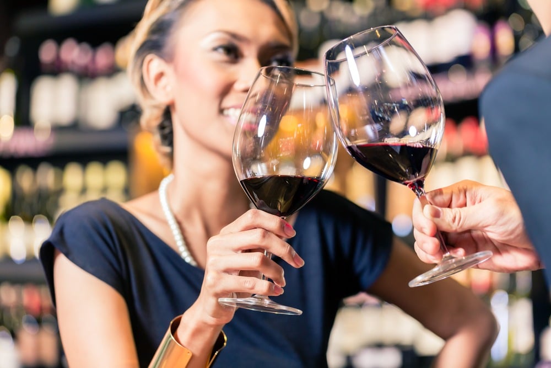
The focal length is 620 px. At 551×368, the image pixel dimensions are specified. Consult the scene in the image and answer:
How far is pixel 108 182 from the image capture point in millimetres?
3195

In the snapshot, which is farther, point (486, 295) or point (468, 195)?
point (486, 295)

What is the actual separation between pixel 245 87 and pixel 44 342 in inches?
92.8

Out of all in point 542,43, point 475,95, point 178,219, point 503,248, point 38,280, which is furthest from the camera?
point 38,280

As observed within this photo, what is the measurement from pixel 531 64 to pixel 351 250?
0.94 meters

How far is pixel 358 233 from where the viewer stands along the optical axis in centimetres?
132

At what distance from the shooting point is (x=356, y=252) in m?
1.30

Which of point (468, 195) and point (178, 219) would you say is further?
point (178, 219)

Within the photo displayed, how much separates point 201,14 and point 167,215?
41 centimetres

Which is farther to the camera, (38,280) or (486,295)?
(38,280)

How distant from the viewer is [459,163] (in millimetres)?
2523

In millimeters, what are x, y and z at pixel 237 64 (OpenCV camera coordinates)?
(-72, -227, 1193)

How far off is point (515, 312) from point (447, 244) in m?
1.69

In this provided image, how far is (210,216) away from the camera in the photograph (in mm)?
1305

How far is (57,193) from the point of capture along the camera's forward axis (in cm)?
329

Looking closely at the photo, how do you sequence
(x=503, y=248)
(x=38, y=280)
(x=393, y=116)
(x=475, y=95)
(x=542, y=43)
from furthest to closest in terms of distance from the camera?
(x=38, y=280) > (x=475, y=95) > (x=503, y=248) > (x=393, y=116) > (x=542, y=43)

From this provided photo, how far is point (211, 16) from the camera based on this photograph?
4.06ft

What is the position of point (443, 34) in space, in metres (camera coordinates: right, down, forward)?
(0.67, -0.59, 2.48)

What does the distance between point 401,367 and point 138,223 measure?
65.1 inches

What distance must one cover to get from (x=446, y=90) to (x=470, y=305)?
126 centimetres

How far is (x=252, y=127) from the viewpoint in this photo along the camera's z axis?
2.44 feet

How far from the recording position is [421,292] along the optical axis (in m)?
1.26

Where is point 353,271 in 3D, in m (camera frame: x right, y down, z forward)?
(0.16, 0.18, 1.30)
